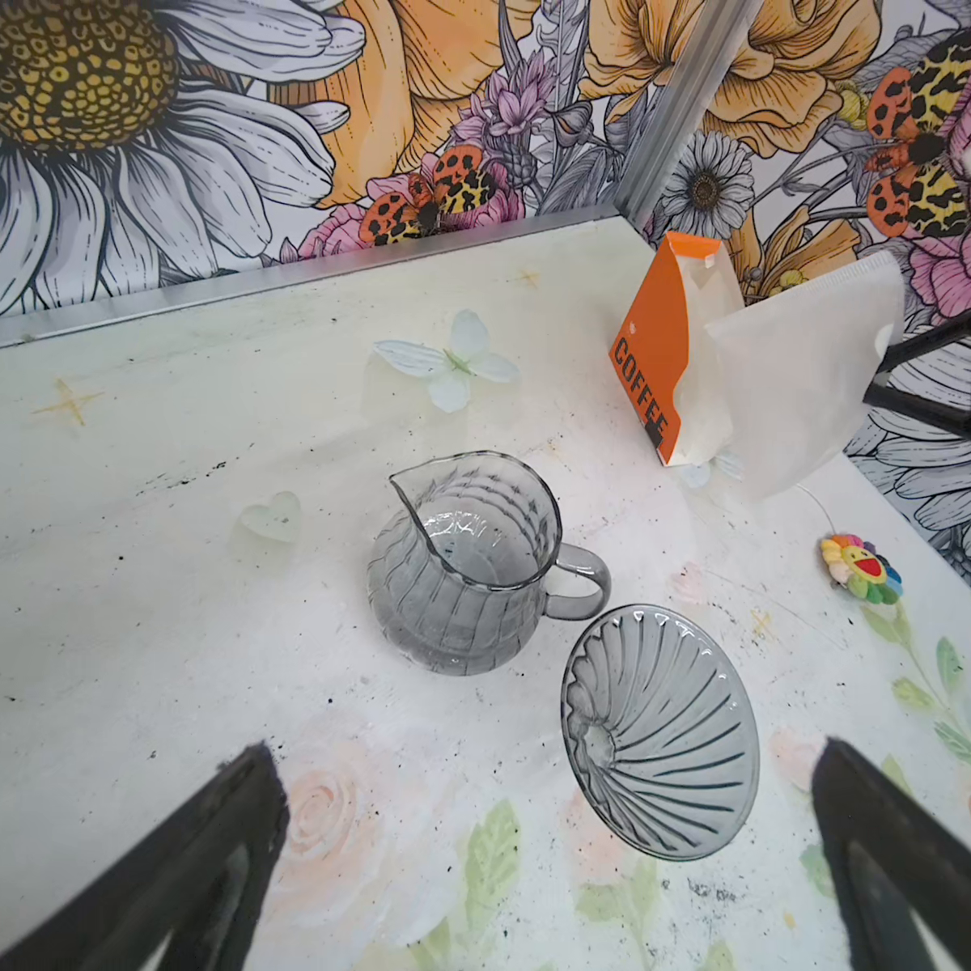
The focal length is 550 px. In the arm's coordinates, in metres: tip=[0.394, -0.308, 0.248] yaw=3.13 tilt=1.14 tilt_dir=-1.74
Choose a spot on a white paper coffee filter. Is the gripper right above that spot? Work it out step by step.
White paper coffee filter: at (801, 379)
Spot straight below the gripper: (386, 868)
Gap right in the picture ≈ 0.182 m
Gap up in the picture ≈ 0.215 m
Picture right, in the arm's axes = (cos(yaw), sin(yaw)) = (cos(3.13), sin(3.13)) = (-1.000, 0.012)
Picture up, in the arm's axes = (-sin(yaw), cos(yaw)) = (-0.012, -1.000)
Move = gap right × picture right + gap up × picture up = 0.182 × (-1.000, 0.012) + 0.215 × (-0.012, -1.000) = (-0.185, -0.213) m
New position = tip + move = (0.394, -0.308) + (-0.185, -0.213) = (0.209, -0.521) m
Distance to move = √((-0.185)² + (-0.213)²) = 0.282 m
Lined up (within 0.02 m)? 0.282 ≥ 0.02, so no
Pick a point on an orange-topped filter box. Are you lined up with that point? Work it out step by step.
Orange-topped filter box: at (667, 353)
Spot straight below the gripper: (386, 868)
Gap right in the picture ≈ 0.161 m
Gap up in the picture ≈ 0.325 m
Picture right, in the arm's axes = (cos(yaw), sin(yaw)) = (cos(3.13), sin(3.13)) = (-1.000, 0.012)
Picture up, in the arm's axes = (-sin(yaw), cos(yaw)) = (-0.012, -1.000)
Move = gap right × picture right + gap up × picture up = 0.161 × (-1.000, 0.012) + 0.325 × (-0.012, -1.000) = (-0.165, -0.323) m
New position = tip + move = (0.394, -0.308) + (-0.165, -0.323) = (0.229, -0.631) m
Distance to move = √((-0.165)² + (-0.323)²) = 0.363 m
Lined up (within 0.02 m)? 0.363 ≥ 0.02, so no
